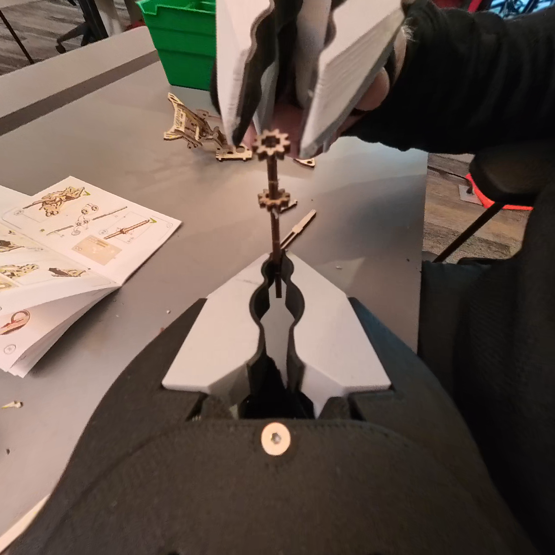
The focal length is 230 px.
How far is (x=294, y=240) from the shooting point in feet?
0.818

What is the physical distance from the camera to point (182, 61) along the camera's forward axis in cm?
39.8

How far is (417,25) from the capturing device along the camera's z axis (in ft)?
0.566

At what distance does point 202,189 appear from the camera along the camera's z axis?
11.28 inches

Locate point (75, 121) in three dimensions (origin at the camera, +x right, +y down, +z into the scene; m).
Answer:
(-0.308, -0.238, 0.354)

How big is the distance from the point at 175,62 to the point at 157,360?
537 millimetres

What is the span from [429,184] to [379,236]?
155.2 centimetres

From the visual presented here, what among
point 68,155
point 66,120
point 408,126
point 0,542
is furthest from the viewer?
point 66,120

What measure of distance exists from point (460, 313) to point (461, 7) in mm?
2463

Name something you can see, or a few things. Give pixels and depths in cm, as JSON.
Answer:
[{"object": "partly built wooden model", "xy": [192, 126], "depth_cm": 29.5}, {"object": "green bin", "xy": [186, 45], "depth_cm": 37.7}, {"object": "loose wooden stick", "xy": [297, 229], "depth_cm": 25.0}, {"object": "open instruction booklet", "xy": [75, 240], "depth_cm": 22.9}, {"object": "grey table", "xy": [120, 156], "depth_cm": 31.4}, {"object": "thin wooden axle", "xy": [275, 234], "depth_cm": 11.3}]

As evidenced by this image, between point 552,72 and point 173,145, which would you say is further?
point 173,145

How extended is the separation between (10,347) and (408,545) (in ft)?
0.761

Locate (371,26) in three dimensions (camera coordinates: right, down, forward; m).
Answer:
(0.031, -0.082, 0.076)

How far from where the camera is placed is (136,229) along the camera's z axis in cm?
24.5

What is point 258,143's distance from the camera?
0.085 metres

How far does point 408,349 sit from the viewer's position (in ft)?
0.240

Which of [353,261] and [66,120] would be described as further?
[66,120]

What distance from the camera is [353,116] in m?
0.178
